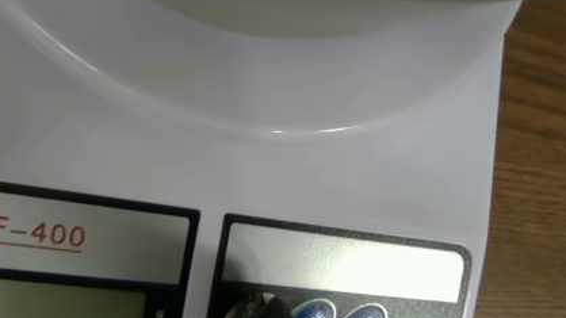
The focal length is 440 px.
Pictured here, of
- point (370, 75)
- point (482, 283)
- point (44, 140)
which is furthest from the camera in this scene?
point (482, 283)

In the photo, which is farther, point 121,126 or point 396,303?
point 396,303

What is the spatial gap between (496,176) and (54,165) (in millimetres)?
136

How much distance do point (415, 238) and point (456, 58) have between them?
49 mm

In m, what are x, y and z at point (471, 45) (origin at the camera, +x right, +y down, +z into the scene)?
(0.051, -0.031, 0.120)

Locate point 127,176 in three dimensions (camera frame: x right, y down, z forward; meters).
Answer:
(-0.033, 0.004, 0.093)

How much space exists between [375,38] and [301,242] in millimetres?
53

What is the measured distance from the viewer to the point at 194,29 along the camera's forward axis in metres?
0.096

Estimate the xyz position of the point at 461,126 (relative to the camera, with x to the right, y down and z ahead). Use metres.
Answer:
(0.049, -0.009, 0.122)

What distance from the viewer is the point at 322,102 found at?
10.5 cm

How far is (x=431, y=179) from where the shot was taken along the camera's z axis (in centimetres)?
11.7

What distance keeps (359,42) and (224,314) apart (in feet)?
0.237

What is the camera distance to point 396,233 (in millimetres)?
113

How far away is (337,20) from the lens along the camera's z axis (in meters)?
0.107

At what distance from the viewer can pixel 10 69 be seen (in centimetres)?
8.6

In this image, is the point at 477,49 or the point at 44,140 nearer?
the point at 44,140

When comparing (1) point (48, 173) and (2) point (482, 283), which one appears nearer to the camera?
(1) point (48, 173)

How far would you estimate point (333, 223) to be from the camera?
0.352 feet

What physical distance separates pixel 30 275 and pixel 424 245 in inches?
3.67

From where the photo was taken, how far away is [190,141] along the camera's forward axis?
0.096 metres

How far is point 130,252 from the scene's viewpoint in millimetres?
94

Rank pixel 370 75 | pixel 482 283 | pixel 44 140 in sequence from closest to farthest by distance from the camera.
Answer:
pixel 44 140, pixel 370 75, pixel 482 283

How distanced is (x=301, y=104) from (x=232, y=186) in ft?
0.081
